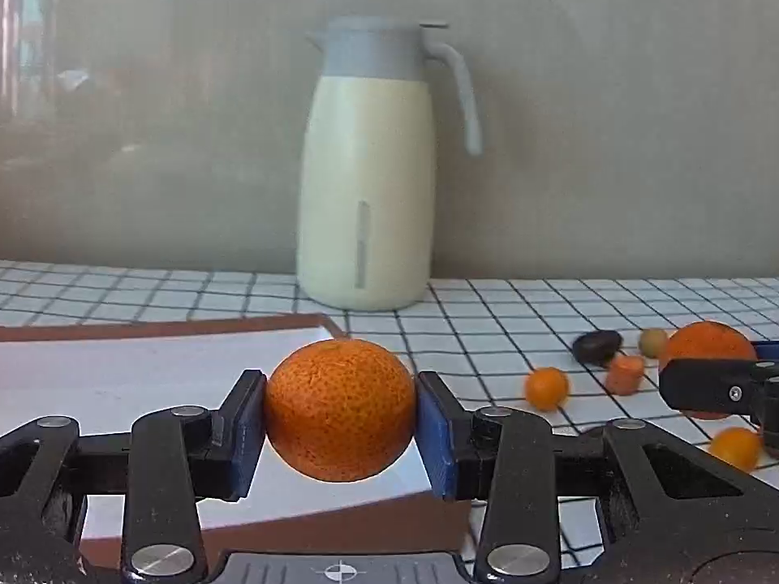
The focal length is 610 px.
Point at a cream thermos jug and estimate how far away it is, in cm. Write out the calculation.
Pixel: (366, 215)
Endpoints: (381, 309), (400, 21)
Apparent size = √((400 - 381)² + (309 - 21)²) = 289 px
Real size ≈ 26.6 cm
Depth = focal length · real size / apparent size = 610 · 26.6 / 289 = 56.1 cm
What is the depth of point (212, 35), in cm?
64.2
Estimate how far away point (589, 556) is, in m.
0.24
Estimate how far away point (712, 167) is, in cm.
69.1
